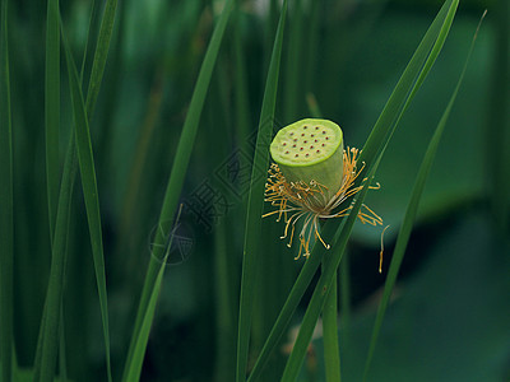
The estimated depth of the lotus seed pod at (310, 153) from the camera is 455 mm.
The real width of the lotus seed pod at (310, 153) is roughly 36 mm.
